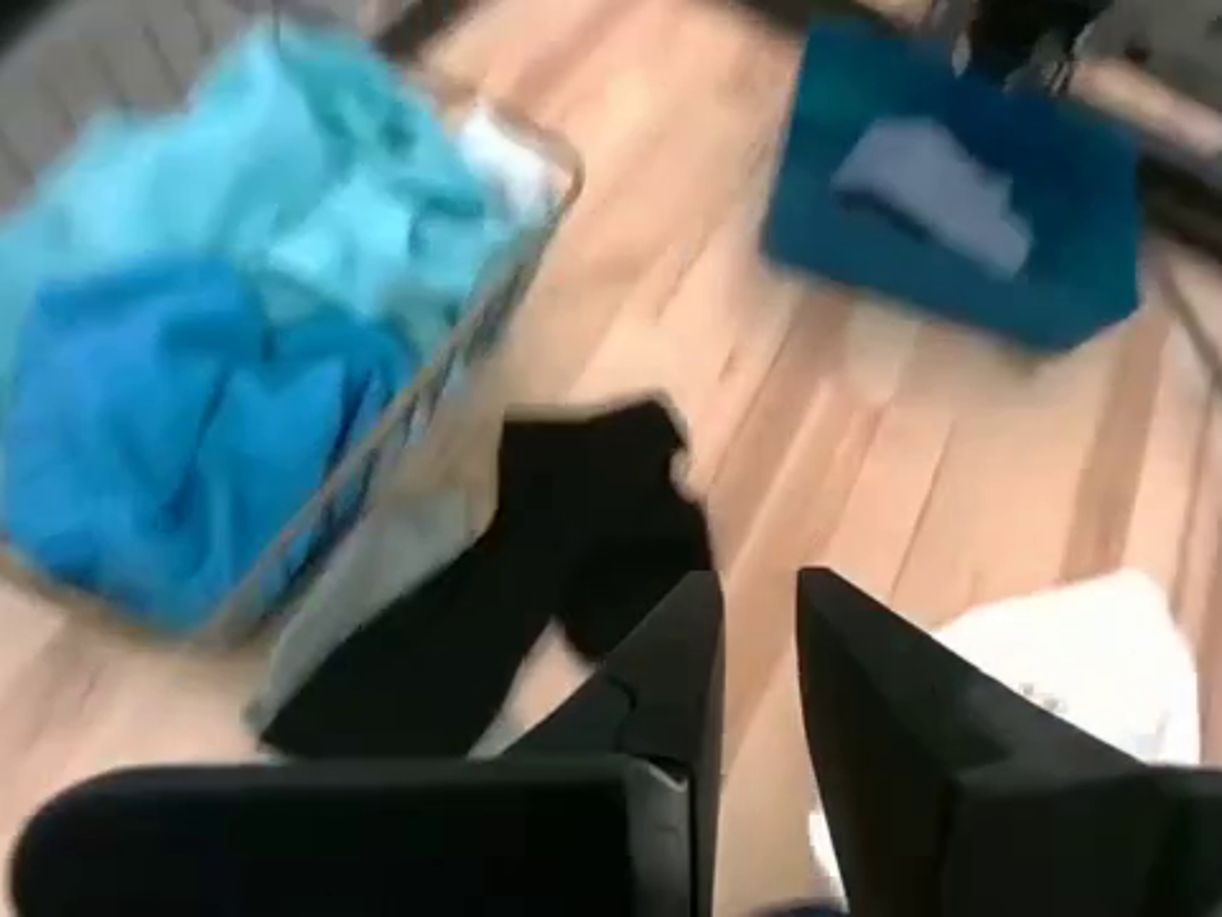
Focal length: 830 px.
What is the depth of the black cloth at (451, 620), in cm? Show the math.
Real span ≈ 25.7 cm
Endpoints: (287, 753), (680, 438)
Span in pixels = √((680 − 287)² + (753 − 438)²) = 504 px
Depth = focal length × real span ÷ span in pixels = 830 × 25.7 ÷ 504 = 42.3 cm
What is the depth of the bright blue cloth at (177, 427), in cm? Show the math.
Real span ≈ 13.5 cm
Endpoints: (98, 592), (248, 283)
Span in pixels = √((248 − 98)² + (592 − 283)²) = 343 px
Depth = focal length × real span ÷ span in pixels = 830 × 13.5 ÷ 343 = 32.7 cm
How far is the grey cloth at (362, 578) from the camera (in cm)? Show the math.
Real span ≈ 12.3 cm
Endpoints: (271, 660), (460, 493)
Span in pixels = √((460 − 271)² + (660 − 493)²) = 252 px
Depth = focal length × real span ÷ span in pixels = 830 × 12.3 ÷ 252 = 40.5 cm
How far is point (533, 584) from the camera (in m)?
0.43
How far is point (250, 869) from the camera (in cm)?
3.6
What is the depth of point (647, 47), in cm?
63.6
